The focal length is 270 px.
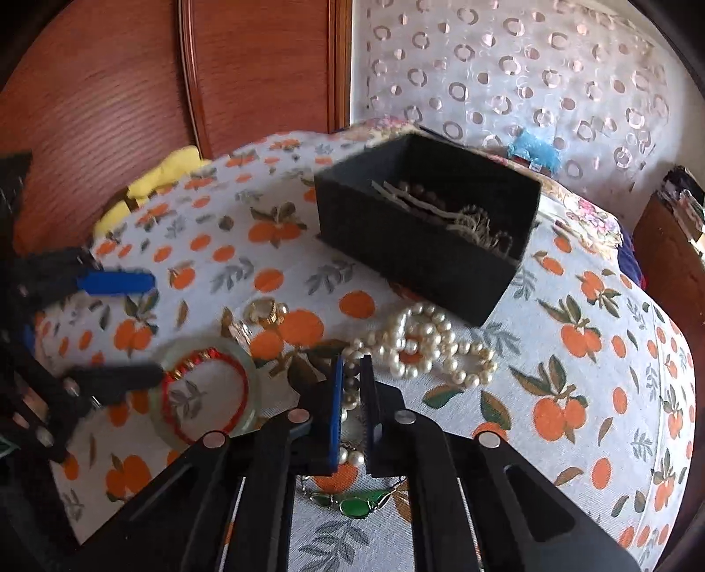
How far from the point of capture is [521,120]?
1.292 m

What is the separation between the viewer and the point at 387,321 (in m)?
0.156

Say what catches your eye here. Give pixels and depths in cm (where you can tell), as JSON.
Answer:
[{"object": "green-stone chain", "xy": [357, 504]}, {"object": "pale green bangle", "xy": [251, 374]}, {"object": "pearl necklace", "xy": [423, 348]}, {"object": "black box", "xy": [423, 229], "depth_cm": 13.1}]

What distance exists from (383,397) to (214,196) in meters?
0.273

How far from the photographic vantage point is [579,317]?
15.3cm

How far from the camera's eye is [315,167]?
0.925ft

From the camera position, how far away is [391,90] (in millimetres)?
1649

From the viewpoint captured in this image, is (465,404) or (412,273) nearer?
(465,404)

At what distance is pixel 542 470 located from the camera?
0.311 feet

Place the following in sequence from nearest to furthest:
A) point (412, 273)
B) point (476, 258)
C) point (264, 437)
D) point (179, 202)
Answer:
1. point (264, 437)
2. point (476, 258)
3. point (412, 273)
4. point (179, 202)

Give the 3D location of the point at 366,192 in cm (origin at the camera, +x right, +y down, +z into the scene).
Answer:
(0.9, -5.6, 14.0)

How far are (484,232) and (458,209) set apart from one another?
62 millimetres

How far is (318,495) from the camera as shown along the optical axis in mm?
98

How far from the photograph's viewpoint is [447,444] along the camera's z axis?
0.214 ft

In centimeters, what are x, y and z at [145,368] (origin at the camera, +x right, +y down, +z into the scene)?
(-9.3, 3.3, 9.4)

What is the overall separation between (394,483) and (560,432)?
100 millimetres

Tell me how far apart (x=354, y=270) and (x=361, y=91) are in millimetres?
2295

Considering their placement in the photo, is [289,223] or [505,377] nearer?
[505,377]
